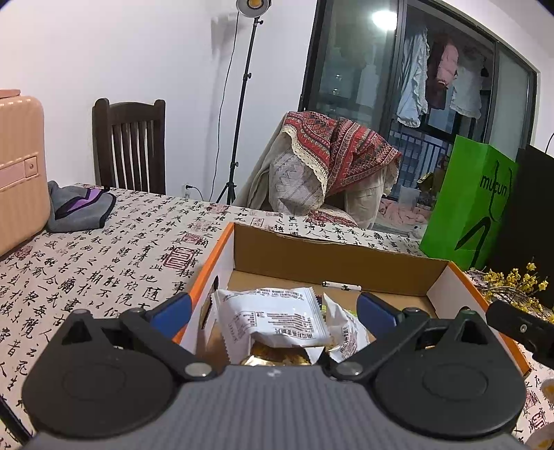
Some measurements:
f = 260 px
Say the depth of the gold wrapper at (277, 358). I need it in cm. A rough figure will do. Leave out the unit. 16
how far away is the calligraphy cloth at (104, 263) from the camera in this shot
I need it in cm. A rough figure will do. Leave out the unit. 30
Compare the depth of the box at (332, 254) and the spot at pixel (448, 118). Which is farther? spot at pixel (448, 118)
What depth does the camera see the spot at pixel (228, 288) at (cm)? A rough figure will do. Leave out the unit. 31
